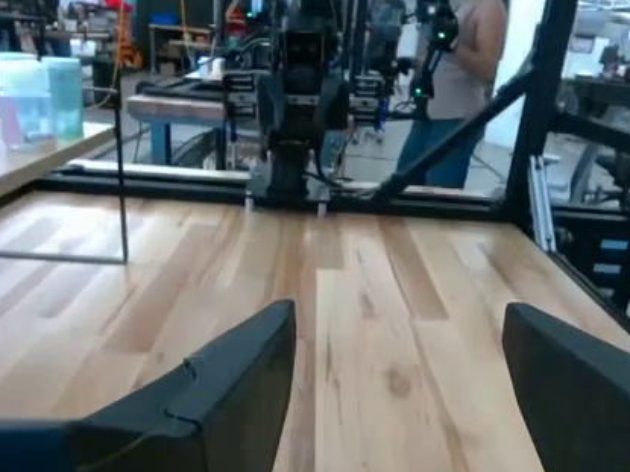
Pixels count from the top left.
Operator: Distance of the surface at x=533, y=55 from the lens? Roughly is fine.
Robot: 66 centimeters
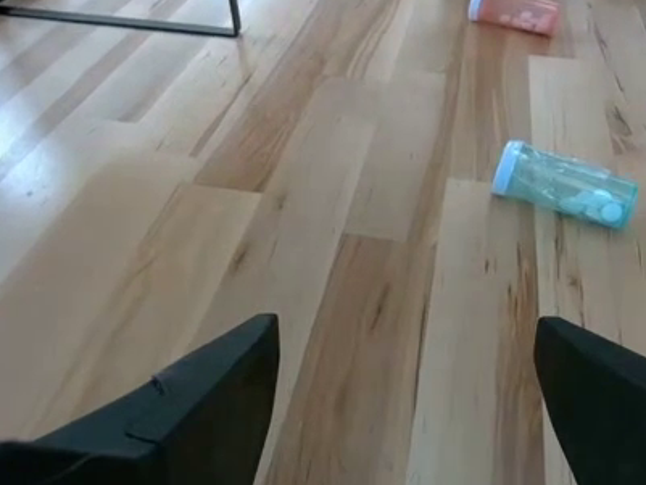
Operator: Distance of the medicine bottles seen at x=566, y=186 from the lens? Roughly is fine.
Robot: 23 centimeters
